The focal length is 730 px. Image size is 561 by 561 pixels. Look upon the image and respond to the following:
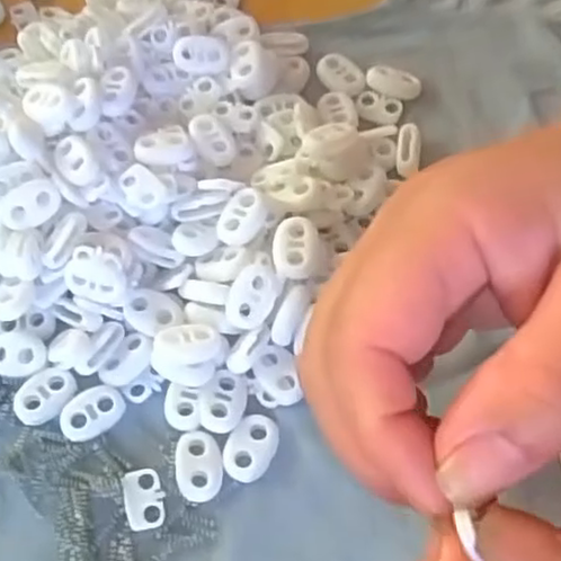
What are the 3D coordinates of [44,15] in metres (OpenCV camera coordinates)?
(-0.109, -0.123, 0.319)

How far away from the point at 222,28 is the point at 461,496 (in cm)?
21.6

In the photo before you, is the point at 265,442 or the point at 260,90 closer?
the point at 265,442

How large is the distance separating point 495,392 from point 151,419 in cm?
12.5

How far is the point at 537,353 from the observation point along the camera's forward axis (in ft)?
0.504

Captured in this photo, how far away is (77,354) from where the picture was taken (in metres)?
0.239

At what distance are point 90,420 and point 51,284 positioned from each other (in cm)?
5.1

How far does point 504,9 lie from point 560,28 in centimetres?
2.4

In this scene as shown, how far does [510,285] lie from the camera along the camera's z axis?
16.6 cm

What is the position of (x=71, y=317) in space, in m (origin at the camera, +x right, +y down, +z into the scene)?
(-0.072, 0.013, 0.242)

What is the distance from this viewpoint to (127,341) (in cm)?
25.0

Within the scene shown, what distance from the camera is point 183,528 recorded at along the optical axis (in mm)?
227

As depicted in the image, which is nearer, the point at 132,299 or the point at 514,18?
the point at 132,299

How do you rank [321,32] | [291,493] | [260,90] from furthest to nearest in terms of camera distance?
[321,32]
[260,90]
[291,493]

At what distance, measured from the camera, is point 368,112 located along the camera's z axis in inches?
11.87

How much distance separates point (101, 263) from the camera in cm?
24.0

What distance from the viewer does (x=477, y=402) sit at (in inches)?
6.14

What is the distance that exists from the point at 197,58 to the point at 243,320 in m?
0.111

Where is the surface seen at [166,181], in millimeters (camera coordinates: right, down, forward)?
(-42, -36, 259)

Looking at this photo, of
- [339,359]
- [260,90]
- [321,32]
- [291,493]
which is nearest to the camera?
[339,359]

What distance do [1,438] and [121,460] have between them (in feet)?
0.138

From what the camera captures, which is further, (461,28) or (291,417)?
(461,28)

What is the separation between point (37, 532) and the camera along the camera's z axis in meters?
0.223
